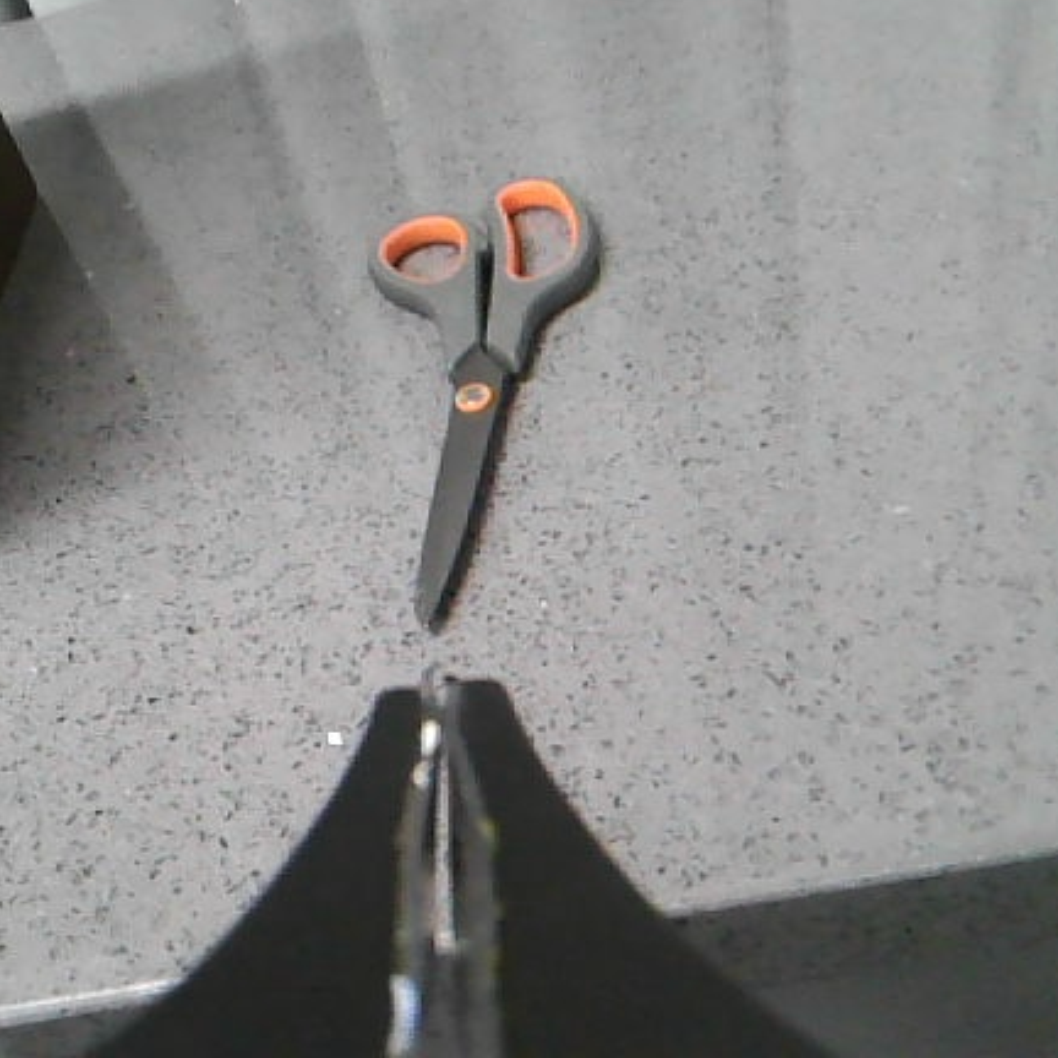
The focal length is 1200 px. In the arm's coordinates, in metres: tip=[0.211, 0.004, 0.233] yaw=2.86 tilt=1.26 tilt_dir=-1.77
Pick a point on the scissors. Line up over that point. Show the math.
Scissors: pixel (432, 268)
Where the gripper would land: below the picture
Gap right in the picture ≈ -0.028 m
Gap up in the picture ≈ 0.293 m
Picture right, in the arm's axes = (cos(yaw), sin(yaw)) = (cos(2.86), sin(2.86)) = (-0.961, 0.278)
Picture up, in the arm's axes = (-sin(yaw), cos(yaw)) = (-0.278, -0.961)
Move = gap right × picture right + gap up × picture up = -0.028 × (-0.961, 0.278) + 0.293 × (-0.278, -0.961) = (-0.055, -0.289) m
Goal = tip + move = (0.211, 0.004) + (-0.055, -0.289) = (0.156, -0.285) m
Distance to move = √((-0.055)² + (-0.289)²) = 0.294 m
Lined up before moving (within 0.02 m)? 0.294 ≥ 0.02, so no
